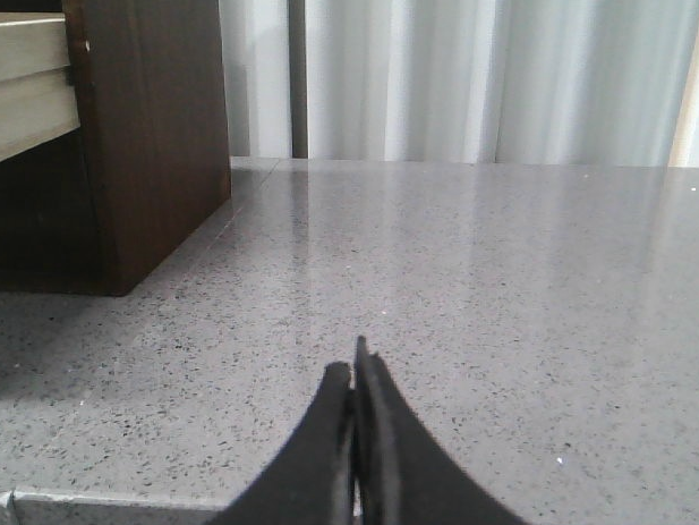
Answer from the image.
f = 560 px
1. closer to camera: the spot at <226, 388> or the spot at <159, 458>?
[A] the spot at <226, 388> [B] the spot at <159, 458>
[B] the spot at <159, 458>
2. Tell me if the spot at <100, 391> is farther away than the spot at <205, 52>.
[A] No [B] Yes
[A] No
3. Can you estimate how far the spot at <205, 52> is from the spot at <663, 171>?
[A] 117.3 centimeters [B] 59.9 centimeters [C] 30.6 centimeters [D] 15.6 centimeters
[B] 59.9 centimeters
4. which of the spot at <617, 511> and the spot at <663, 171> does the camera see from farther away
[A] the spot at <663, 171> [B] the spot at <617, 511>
[A] the spot at <663, 171>
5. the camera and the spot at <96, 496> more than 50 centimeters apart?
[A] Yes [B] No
[B] No
